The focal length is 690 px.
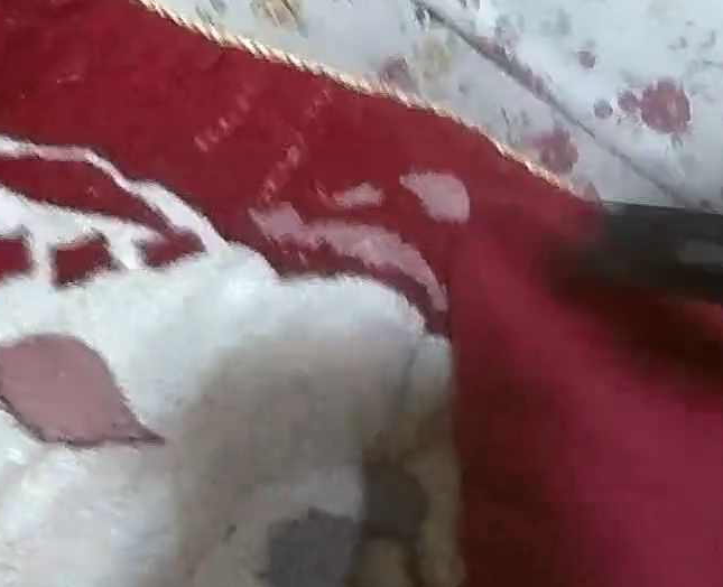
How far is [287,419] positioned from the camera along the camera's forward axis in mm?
155

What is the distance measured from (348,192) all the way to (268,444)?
0.363 feet

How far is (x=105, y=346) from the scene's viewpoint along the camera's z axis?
7.09 inches

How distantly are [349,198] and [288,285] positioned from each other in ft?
0.161

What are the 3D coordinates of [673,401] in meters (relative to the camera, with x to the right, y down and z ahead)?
(0.065, 0.020, 0.132)

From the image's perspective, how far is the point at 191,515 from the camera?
0.458 feet

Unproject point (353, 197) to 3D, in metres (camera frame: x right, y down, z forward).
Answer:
(-0.003, -0.032, 0.230)

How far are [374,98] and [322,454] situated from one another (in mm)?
186

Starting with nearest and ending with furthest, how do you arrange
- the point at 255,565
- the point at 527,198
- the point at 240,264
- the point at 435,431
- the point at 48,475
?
the point at 255,565 → the point at 48,475 → the point at 435,431 → the point at 240,264 → the point at 527,198

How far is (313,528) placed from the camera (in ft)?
0.439

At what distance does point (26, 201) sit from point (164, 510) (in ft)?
0.437

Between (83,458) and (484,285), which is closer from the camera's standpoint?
(83,458)

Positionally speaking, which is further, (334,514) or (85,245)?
(85,245)

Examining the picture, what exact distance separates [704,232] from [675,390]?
0.035 m

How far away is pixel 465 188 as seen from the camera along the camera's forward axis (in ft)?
0.822

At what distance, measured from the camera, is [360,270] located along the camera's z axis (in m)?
0.193

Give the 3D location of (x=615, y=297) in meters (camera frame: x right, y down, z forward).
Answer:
(0.062, -0.001, 0.163)

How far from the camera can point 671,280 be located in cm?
13.2

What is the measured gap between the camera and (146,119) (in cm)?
25.2

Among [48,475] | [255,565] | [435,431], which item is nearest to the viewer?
[255,565]

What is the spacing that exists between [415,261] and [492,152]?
10.9cm

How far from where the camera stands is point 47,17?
0.250 meters

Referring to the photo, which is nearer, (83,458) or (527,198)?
(83,458)
